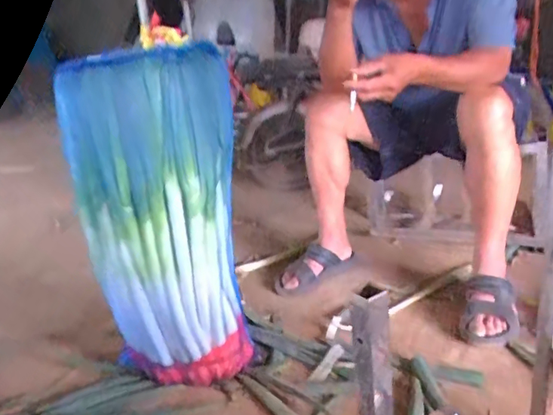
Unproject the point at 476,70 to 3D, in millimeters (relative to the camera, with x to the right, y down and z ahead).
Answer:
(461, -316, 1145)

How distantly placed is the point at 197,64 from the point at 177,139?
13.8 cm

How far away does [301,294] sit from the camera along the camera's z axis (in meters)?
1.356

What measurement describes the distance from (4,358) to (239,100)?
1665 millimetres

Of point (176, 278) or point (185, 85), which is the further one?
point (176, 278)

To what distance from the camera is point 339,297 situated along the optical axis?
1.341 metres

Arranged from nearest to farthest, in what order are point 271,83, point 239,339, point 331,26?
point 239,339 → point 331,26 → point 271,83

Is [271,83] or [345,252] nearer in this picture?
[345,252]

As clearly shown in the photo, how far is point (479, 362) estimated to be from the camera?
3.385 feet

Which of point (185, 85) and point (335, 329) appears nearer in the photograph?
point (185, 85)

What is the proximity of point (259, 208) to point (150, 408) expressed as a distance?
1128mm

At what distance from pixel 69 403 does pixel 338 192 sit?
87.4 centimetres

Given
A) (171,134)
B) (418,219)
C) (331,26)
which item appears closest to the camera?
(171,134)

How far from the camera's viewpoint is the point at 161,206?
851mm

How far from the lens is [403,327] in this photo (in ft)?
3.839

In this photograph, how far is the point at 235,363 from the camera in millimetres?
1027

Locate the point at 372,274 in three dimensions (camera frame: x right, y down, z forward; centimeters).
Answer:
(28.4, 19.8, 147.3)

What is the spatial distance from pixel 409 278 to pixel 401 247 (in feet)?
0.651

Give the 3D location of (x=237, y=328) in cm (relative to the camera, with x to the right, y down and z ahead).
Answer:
(-8.1, 25.1, 103.1)

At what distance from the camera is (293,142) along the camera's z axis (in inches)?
100.60

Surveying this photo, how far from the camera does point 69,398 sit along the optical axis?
1016 millimetres

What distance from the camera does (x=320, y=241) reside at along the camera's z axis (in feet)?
5.034

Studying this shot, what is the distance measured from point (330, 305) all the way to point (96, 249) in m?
0.660
